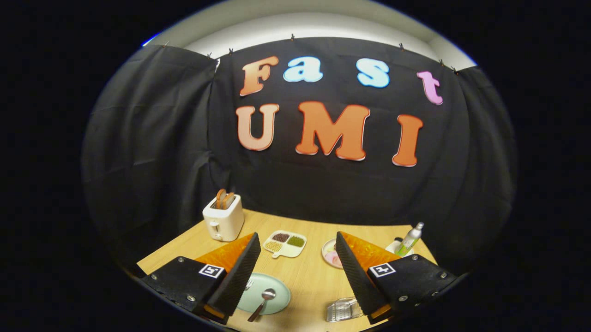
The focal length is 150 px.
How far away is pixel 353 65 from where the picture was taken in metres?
0.595

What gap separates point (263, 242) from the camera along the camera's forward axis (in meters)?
0.566

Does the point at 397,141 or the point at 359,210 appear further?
the point at 359,210

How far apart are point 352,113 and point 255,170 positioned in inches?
26.87

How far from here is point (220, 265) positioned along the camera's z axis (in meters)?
0.076

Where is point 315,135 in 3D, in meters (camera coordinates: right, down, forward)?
(0.084, -0.219, 0.763)

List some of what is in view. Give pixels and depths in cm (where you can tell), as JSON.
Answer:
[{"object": "white toaster", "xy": [224, 220], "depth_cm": 49.7}, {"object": "pink plate", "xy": [331, 254], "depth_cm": 48.4}, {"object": "spray bottle", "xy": [410, 239], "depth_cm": 38.7}, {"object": "fork", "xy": [249, 284]}, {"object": "pale green plate", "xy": [274, 303]}, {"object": "wire cutlery holder", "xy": [342, 310]}]

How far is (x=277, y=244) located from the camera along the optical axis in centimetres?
54.9

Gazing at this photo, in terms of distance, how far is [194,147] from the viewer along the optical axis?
3.031 ft

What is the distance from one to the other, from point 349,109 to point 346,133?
143mm

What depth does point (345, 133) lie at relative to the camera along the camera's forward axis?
28.03 inches

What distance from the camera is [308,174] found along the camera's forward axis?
826 millimetres

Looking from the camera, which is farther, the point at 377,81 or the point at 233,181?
the point at 233,181

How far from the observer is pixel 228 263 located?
80mm

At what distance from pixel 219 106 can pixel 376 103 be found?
3.380 ft

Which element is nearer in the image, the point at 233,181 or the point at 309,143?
the point at 309,143

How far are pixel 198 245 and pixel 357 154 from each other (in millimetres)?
892

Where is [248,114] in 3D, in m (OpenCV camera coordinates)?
(-0.315, -0.410, 0.842)
